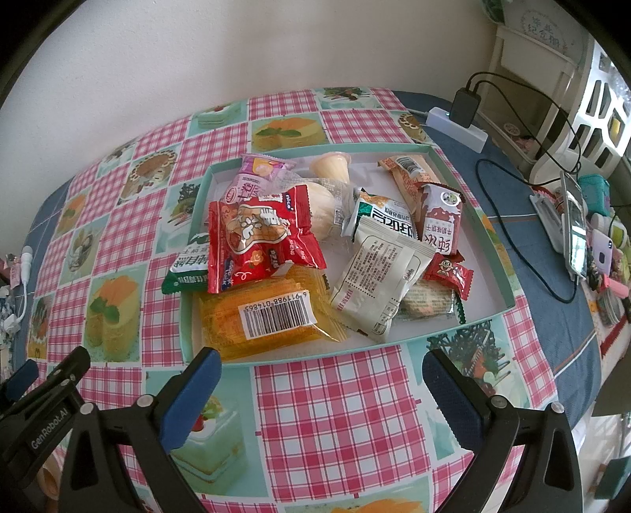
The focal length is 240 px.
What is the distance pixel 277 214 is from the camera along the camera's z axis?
6.08 inches

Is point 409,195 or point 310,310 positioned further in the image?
point 409,195

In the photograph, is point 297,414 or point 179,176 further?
point 179,176

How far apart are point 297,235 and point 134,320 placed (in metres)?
0.200

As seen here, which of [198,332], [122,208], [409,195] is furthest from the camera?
[122,208]

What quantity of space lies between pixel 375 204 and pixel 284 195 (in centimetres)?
8.3

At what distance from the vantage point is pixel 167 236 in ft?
0.805

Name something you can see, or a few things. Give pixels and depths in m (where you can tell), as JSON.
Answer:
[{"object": "barcode", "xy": [268, 320], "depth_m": 0.159}, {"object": "stand", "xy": [549, 222]}, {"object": "pink packet", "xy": [256, 178], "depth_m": 0.222}, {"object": "black charger", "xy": [462, 115], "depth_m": 0.286}, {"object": "red packet", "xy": [256, 237], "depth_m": 0.158}, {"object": "shallow teal-rimmed tray", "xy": [492, 254], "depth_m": 0.198}]

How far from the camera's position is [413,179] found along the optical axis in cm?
23.1

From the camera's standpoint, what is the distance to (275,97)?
14.18 inches

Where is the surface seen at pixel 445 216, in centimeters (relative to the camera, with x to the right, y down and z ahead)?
(11.6, -5.7, 19.7)

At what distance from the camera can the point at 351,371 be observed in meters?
0.181

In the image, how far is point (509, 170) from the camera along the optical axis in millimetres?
301

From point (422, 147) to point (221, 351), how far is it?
1.063 feet

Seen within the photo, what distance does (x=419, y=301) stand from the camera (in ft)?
0.598

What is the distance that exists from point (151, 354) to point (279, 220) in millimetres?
180

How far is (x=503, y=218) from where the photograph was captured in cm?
25.0

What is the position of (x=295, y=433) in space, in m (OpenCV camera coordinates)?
(-0.018, 0.117, 0.155)
